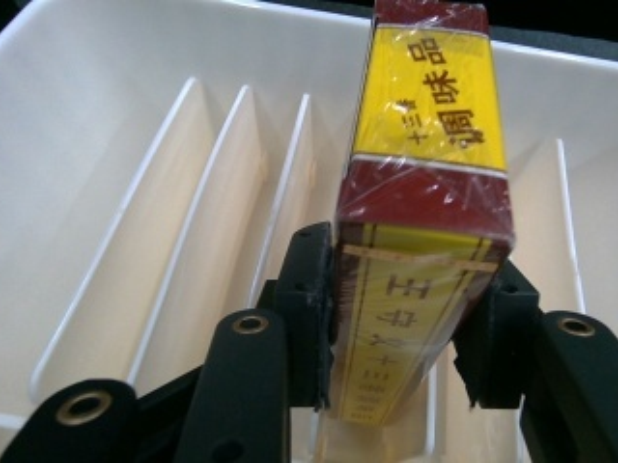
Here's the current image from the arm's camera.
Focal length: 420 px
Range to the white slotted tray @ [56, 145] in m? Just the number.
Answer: 0.160
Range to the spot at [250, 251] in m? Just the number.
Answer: 0.197
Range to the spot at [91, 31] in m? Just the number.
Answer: 0.161
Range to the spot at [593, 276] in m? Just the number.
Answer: 0.168
